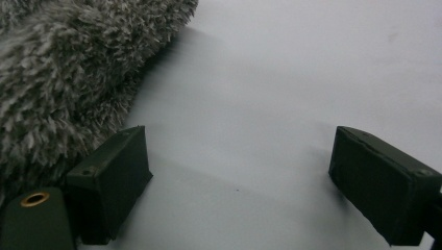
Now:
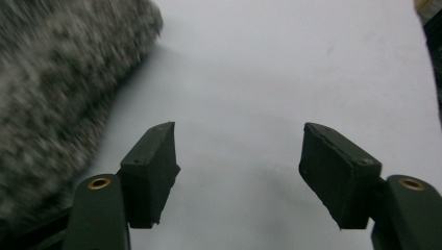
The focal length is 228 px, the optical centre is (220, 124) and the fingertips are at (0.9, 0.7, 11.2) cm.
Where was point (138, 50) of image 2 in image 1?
[171, 30]
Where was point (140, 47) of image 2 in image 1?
[171, 25]
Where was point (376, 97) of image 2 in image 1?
out of view
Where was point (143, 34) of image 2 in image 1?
[175, 11]
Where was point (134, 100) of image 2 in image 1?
[163, 87]
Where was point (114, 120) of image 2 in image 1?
[139, 107]
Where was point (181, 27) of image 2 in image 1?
[219, 11]
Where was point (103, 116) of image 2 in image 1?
[127, 102]
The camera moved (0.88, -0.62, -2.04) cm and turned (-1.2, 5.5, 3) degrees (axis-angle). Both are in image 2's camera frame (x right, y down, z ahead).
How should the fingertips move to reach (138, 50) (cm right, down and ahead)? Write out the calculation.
In image 1: (171, 30)
Lens distortion: small
With the camera's turn undone = (171, 30) rotated by (1.2, -5.5, -3) degrees = (142, 25)
Shift in y = 25 - 50 = -25 px
Pixels from centre = 25 - 124 = -99 px
Depth = (focal length * move down - pixels from centre * move ahead) / shift = (228 * (-0.62) - (-99) * (-2.04)) / (-25) = (-141.36 - 201.96) / (-25) = -343.32 / (-25) = 13.7 cm
Right of the camera = (x - centre x) * depth / focal length = (138 - 220) * 13.7 / 228 = -4.9 cm
Down from the camera = (y - centre y) * depth / focal length = (50 - 124) * 13.7 / 228 = -4.4 cm
Offset = (right, down, depth) - fingertips = (-4.9, -4.4, 13.7) - (0.9, 0.7, 11.2) = (-5.8, -5.1, 2.5) cm
If I closed now, would that point be between the fingertips? no
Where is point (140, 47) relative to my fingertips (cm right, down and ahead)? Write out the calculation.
In image 1: (171, 25)
Lens distortion: small
With the camera's turn undone = (171, 25) rotated by (1.2, -5.5, -3) degrees = (141, 20)
Shift in y = 20 - 47 = -27 px
Pixels from centre = 20 - 124 = -104 px
Depth = (focal length * move down - pixels from centre * move ahead) / shift = (228 * (-0.62) - (-104) * (-2.04)) / (-27) = (-141.36 - 212.16) / (-27) = -353.52 / (-27) = 13.1 cm
Right of the camera = (x - centre x) * depth / focal length = (140 - 220) * 13.1 / 228 = -4.6 cm
Down from the camera = (y - centre y) * depth / focal length = (47 - 124) * 13.1 / 228 = -4.4 cm
Offset = (right, down, depth) - fingertips = (-4.6, -4.4, 13.1) - (0.9, 0.7, 11.2) = (-5.5, -5.1, 1.9) cm
If I closed now, would that point be between the fingertips? no
